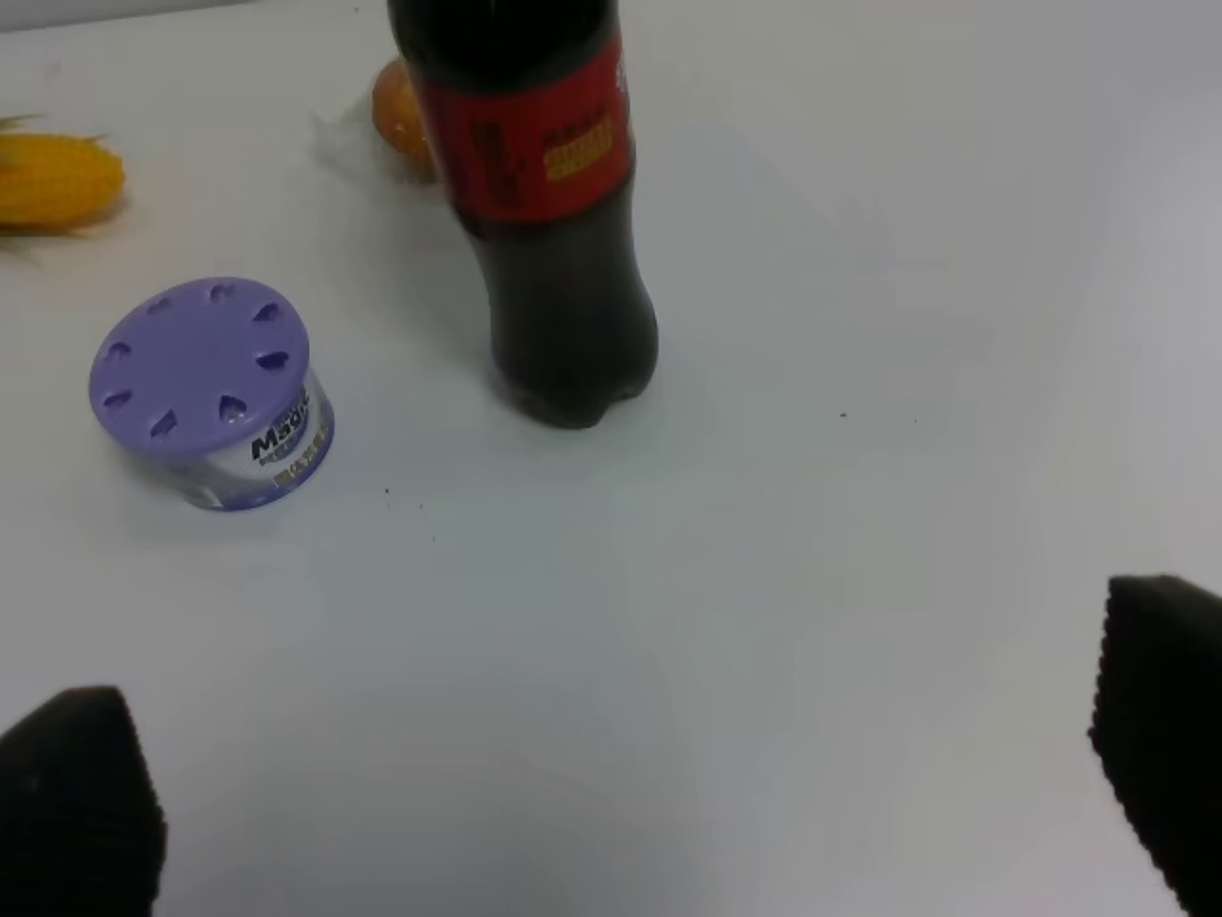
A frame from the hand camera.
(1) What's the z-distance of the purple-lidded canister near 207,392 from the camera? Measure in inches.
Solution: 16.3
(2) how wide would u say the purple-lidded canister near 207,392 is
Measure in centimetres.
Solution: 7.2
